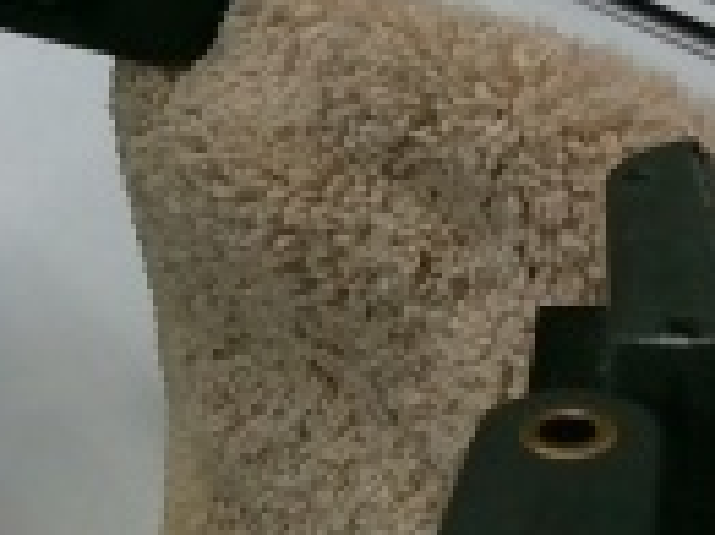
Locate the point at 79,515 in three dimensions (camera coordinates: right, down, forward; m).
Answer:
(-0.059, 0.054, 0.289)

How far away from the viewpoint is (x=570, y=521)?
0.205 ft

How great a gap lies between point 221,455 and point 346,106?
2.52 inches

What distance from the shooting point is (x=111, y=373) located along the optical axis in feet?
1.04

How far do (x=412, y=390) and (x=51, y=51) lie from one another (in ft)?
1.02

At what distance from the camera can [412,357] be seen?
165mm

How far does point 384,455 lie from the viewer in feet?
0.56

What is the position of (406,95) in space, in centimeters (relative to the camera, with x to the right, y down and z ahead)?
(0.7, -2.2, 15.4)

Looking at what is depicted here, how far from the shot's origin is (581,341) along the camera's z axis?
0.09 metres

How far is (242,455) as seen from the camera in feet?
0.63

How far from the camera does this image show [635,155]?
10.4 cm

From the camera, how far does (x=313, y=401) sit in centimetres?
18.0

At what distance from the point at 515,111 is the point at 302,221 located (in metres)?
0.04

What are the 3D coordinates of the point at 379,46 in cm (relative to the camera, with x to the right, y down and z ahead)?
(0.3, -2.9, 15.8)

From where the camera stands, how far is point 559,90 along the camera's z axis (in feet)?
0.42
